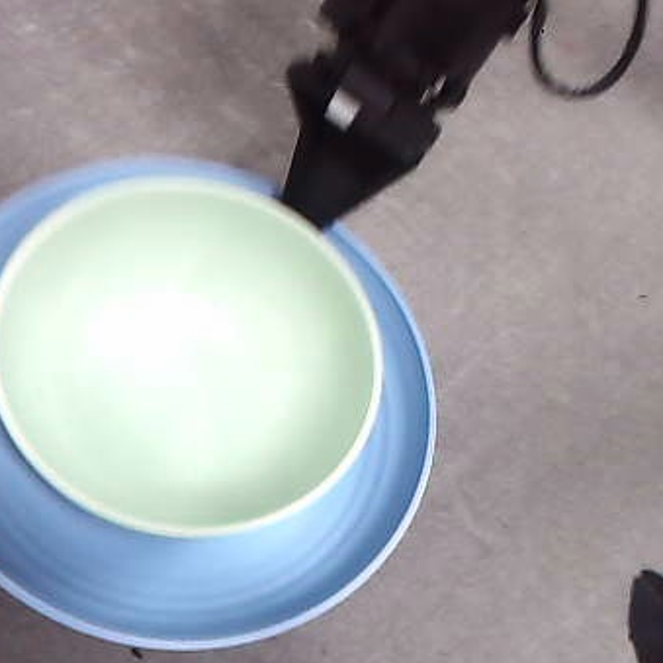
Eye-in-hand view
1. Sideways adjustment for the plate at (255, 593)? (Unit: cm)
Left 1.9 cm
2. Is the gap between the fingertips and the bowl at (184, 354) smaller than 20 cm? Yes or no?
No
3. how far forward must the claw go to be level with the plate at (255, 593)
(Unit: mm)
Roughly 169 mm
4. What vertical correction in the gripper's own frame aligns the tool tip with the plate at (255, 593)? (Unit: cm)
Down 11.0 cm
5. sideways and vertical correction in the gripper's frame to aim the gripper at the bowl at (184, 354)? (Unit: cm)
Left 5.0 cm, down 4.1 cm
